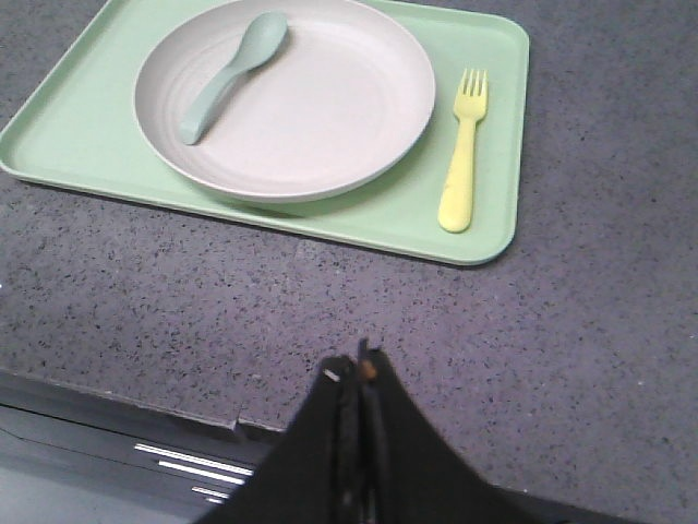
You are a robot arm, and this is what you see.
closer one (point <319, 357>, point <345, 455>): point <345, 455>
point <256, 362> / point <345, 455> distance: 9.6 inches
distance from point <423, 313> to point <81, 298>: 8.4 inches
